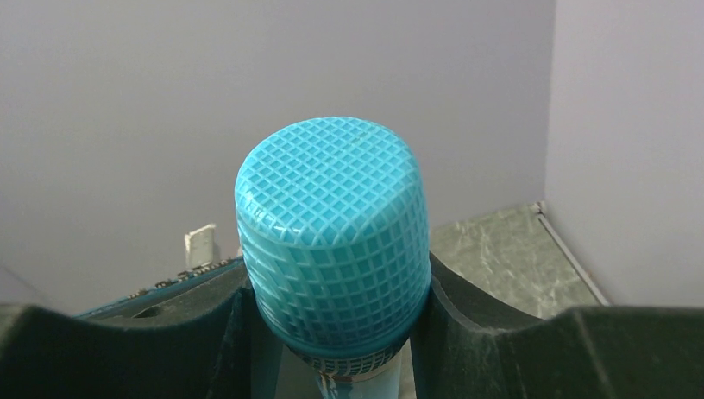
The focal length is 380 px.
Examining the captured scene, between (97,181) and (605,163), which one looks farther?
(97,181)

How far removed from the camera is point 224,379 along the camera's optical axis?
74 millimetres

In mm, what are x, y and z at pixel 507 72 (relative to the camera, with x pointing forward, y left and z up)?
(653, -277, 225)

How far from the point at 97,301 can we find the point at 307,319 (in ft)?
3.57

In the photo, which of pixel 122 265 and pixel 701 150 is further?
pixel 122 265

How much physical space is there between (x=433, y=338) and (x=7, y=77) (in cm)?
80.0

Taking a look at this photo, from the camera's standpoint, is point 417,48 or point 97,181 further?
point 97,181

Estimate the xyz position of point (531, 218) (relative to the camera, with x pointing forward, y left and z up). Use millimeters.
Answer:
(806, -394, -42)

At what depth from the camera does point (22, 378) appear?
3.5cm

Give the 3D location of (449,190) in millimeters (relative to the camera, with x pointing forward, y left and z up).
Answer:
(808, -211, 20)

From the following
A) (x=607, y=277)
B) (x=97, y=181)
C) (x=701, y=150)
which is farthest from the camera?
(x=97, y=181)

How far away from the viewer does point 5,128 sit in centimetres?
65.4

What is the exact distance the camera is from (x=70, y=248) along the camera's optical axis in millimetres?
828

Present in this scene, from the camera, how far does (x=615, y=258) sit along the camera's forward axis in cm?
61.5

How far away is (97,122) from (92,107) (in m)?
0.03

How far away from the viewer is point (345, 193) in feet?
0.22

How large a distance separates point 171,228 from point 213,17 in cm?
45.5

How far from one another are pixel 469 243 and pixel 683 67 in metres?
0.49

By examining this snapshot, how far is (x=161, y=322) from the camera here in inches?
2.48

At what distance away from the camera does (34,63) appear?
59.3cm

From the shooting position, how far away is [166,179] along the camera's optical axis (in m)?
0.74

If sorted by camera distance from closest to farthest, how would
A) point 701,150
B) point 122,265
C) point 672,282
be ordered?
1. point 701,150
2. point 672,282
3. point 122,265

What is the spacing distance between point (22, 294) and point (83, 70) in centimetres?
58.9
